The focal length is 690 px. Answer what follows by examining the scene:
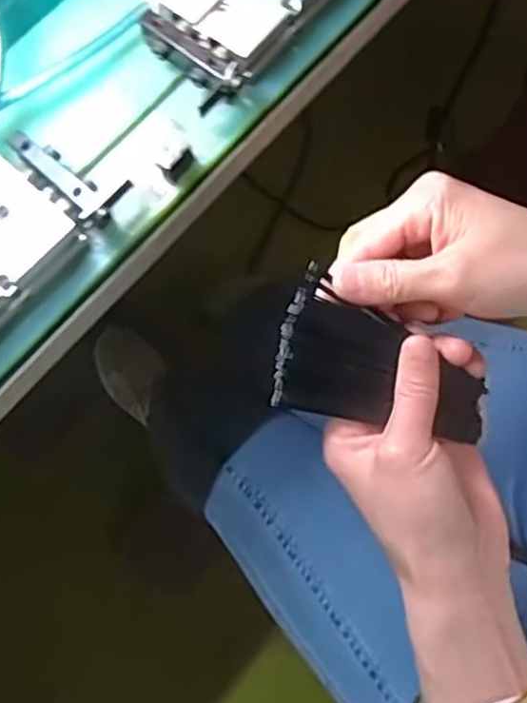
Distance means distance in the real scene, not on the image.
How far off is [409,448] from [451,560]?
48 millimetres

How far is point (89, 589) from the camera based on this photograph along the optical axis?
3.395 ft

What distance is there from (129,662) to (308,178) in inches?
28.24

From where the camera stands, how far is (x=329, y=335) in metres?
0.303

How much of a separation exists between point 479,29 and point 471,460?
0.780 meters

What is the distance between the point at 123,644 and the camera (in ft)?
3.276

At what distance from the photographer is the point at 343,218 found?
108.4 centimetres

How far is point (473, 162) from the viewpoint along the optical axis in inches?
37.89

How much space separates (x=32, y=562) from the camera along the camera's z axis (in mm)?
1040

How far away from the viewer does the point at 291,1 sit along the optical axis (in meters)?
0.298

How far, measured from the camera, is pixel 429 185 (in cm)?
29.0

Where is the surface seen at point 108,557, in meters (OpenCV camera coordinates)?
(-0.216, 0.279, 1.049)

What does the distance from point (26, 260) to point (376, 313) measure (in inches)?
5.90

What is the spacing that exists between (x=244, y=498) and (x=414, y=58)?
0.674 m

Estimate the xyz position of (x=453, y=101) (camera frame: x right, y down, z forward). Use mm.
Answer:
(271, -361, 931)

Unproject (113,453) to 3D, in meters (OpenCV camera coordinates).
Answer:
(-0.220, 0.139, 1.075)

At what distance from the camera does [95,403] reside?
3.516 feet
